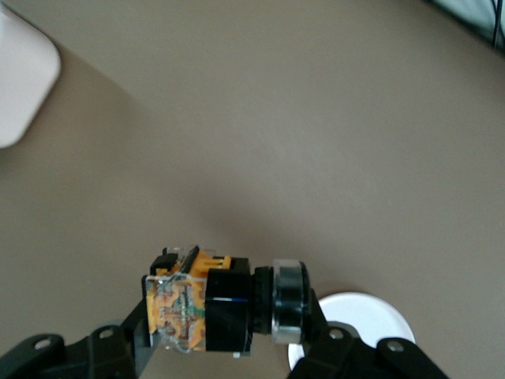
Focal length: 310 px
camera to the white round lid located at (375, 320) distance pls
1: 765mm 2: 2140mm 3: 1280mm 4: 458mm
4: 458mm
